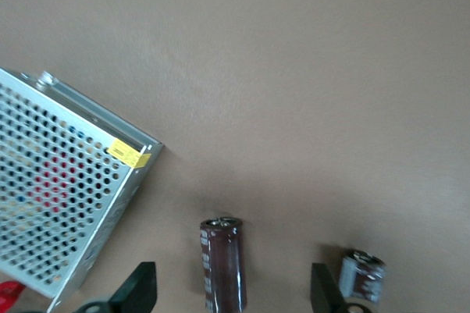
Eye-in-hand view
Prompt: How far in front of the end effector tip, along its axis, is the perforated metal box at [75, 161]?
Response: 2.4 centimeters.

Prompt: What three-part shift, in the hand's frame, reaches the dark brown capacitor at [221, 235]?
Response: Left: 1.0 centimeters, then up: 1.7 centimeters, then forward: 3.3 centimeters.

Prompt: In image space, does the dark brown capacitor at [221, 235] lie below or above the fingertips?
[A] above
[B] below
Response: [A] above

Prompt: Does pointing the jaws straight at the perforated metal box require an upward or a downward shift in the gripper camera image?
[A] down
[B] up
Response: [B] up

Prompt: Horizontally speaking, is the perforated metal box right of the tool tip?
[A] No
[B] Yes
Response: [A] No

